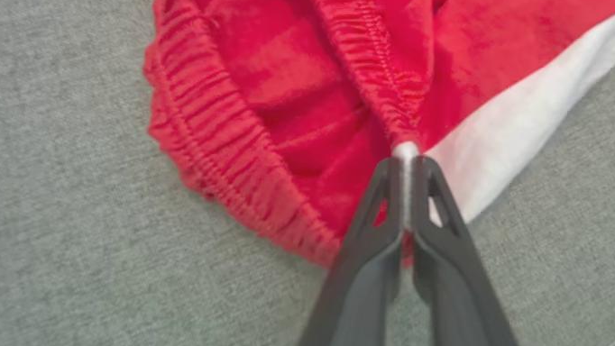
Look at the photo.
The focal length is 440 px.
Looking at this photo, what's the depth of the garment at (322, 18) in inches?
5.2 inches
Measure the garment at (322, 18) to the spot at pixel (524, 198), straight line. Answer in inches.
3.3 inches
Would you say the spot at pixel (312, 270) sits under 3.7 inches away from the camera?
no
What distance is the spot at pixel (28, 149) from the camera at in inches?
4.9 inches
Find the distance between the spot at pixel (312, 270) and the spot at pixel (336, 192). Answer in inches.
0.9 inches
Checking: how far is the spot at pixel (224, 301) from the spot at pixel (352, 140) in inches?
2.1 inches
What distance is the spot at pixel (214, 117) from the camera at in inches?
4.9 inches
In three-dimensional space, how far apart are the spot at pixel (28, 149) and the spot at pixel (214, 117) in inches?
1.8 inches
